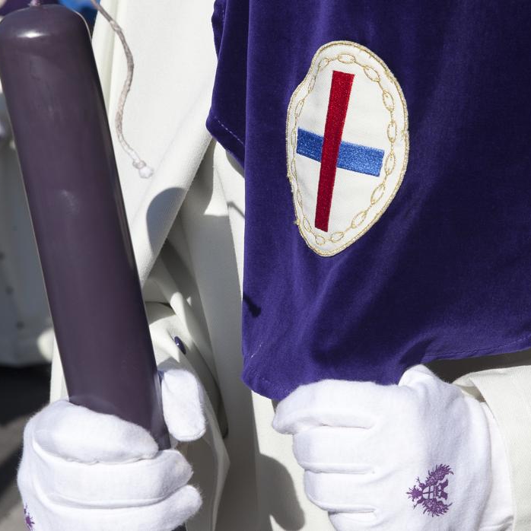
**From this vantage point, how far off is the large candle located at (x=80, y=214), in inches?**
About 40.4 inches.

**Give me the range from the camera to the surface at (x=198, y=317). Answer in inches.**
About 56.7 inches.

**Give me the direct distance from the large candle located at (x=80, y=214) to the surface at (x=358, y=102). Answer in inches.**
About 9.6 inches.

